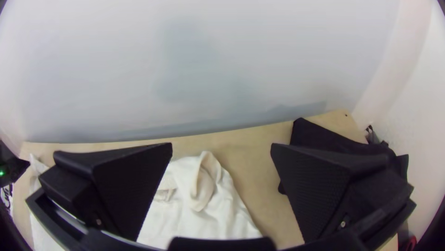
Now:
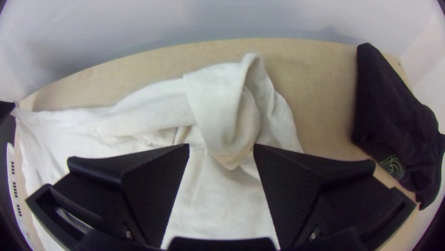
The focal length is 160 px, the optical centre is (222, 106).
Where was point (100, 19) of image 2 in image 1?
[109, 108]
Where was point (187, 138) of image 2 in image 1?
[173, 196]
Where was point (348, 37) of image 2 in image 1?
[298, 107]
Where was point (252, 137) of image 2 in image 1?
[207, 194]
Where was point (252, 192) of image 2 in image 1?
[211, 224]
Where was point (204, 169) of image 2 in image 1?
[184, 212]
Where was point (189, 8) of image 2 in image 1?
[171, 109]
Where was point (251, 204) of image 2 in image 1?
[211, 231]
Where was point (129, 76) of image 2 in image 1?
hidden
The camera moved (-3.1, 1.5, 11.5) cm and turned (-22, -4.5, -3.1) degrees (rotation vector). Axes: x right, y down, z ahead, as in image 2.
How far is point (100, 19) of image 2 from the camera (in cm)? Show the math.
In image 1: (109, 108)
Lens distortion: too large to triangulate
Estimated depth ≈ 15.7 cm
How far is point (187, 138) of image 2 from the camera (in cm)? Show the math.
In image 1: (173, 196)
Lens distortion: too large to triangulate
Estimated depth ≈ 13.6 cm
